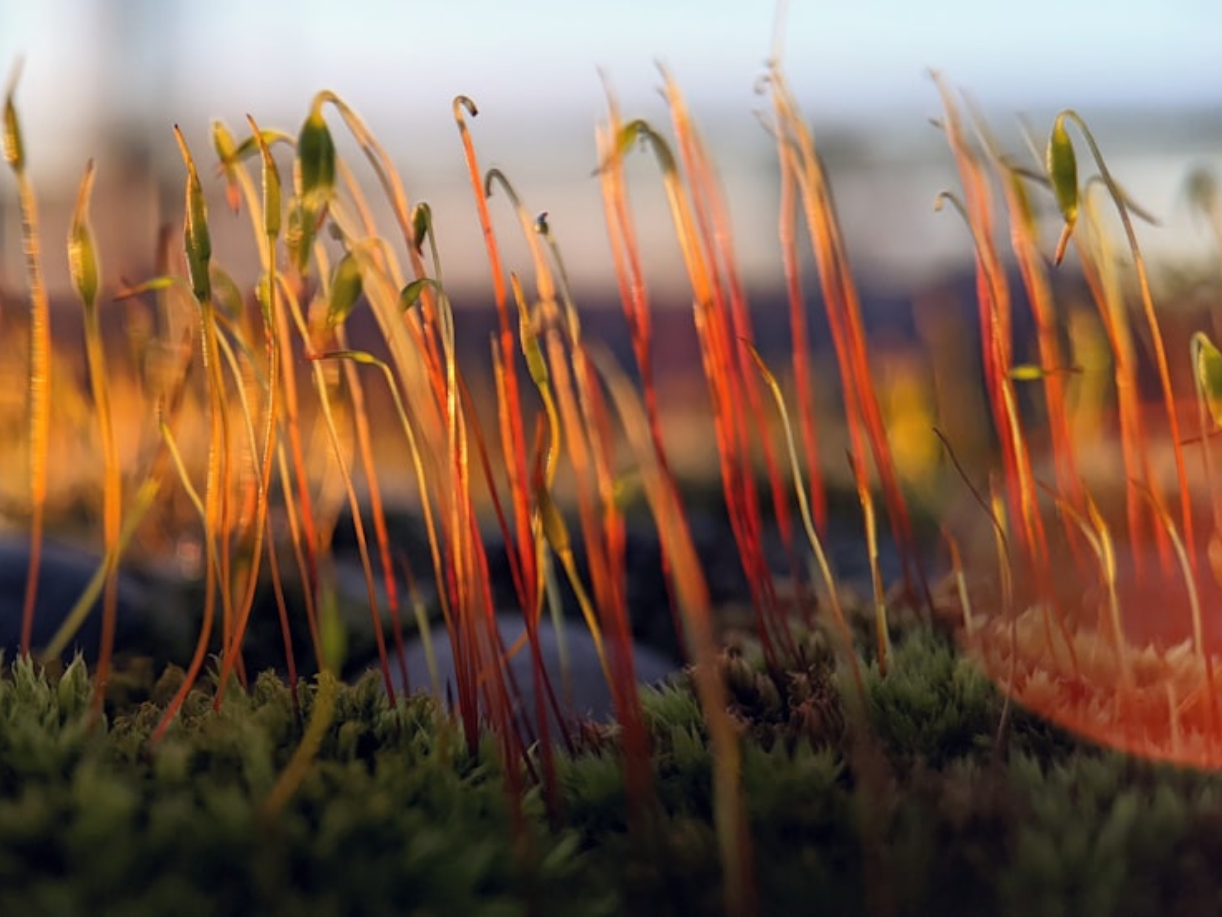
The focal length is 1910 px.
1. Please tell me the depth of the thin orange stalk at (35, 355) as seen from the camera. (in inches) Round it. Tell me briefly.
The thin orange stalk at (35, 355) appears at a camera distance of 3 inches.
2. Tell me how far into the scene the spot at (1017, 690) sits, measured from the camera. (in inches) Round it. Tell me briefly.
Along the camera's viewing axis, the spot at (1017, 690) is 3 inches out.
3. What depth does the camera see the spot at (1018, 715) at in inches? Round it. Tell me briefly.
The distance between the lens and the spot at (1018, 715) is 3 inches.
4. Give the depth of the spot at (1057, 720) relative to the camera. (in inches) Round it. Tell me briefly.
Along the camera's viewing axis, the spot at (1057, 720) is 3 inches out.
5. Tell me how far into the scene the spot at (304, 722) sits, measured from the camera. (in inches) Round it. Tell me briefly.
The spot at (304, 722) sits 3 inches from the camera.
